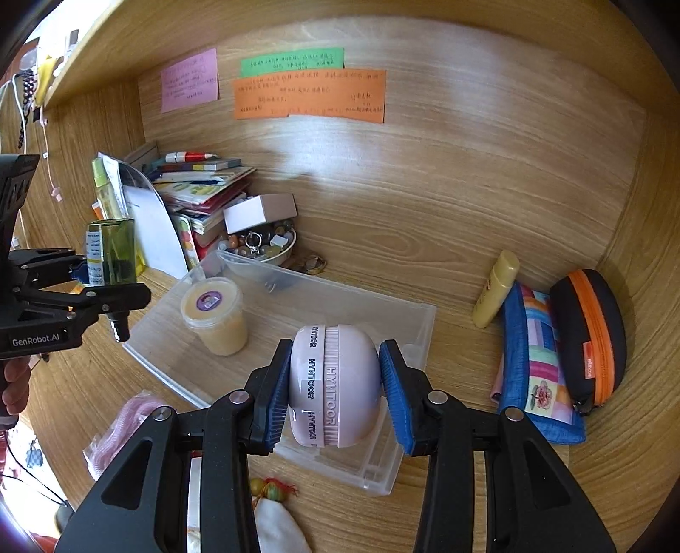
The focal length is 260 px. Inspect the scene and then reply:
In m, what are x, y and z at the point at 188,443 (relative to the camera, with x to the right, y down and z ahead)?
(-0.047, 0.051, 0.062)

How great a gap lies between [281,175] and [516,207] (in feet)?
1.001

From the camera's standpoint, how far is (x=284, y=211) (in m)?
0.332

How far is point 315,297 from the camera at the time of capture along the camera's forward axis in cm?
27.2

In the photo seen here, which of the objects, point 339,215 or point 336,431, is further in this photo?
point 339,215

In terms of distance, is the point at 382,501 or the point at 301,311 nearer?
the point at 382,501

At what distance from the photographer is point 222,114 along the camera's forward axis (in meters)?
0.300

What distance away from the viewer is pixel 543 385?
171 mm

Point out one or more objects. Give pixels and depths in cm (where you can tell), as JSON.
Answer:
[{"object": "clear plastic bin", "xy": [425, 315]}, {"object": "pink round case", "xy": [334, 383], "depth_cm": 9.5}]

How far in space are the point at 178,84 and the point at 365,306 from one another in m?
0.448

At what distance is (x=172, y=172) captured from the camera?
1.057 ft

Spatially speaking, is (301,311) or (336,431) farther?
(301,311)

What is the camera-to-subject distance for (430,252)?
0.323 metres

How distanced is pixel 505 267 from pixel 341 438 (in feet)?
0.816

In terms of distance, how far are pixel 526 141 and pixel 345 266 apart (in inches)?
11.68

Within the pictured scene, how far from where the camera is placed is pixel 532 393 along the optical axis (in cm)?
16.9

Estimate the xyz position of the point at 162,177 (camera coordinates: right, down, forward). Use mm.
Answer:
(-264, -161, 314)

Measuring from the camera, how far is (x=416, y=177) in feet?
0.898
